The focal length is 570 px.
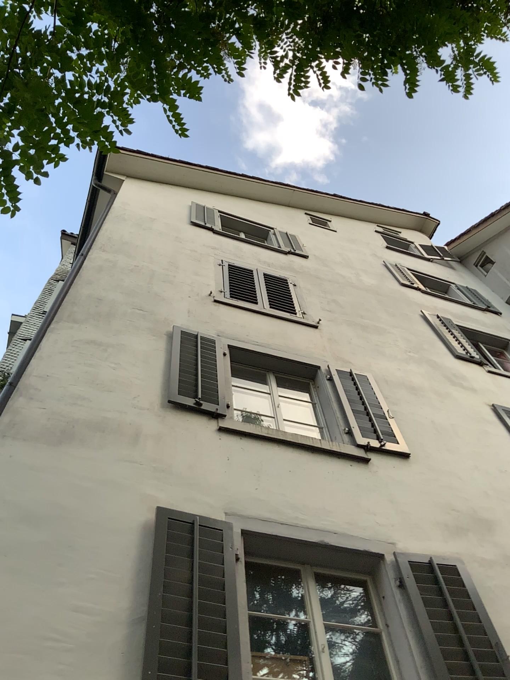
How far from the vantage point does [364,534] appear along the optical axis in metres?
4.22

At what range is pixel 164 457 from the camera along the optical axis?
14.0 ft

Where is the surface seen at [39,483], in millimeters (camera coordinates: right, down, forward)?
(-1403, 940, 3688)

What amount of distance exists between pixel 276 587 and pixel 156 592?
1142 mm

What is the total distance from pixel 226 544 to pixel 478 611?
1.83m

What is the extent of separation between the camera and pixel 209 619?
3182mm

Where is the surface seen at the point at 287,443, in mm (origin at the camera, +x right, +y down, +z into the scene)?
(267, 907, 4910)

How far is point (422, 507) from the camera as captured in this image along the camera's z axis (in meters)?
4.72

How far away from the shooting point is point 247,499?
417cm

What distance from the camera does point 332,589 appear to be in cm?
418

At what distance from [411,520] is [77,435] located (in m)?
2.68

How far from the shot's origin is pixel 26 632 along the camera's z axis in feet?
9.47

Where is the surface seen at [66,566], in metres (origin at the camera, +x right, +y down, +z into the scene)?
(-1.08, 1.30, 3.25)

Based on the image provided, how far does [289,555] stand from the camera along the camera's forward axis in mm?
4008

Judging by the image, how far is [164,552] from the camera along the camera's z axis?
11.4 ft
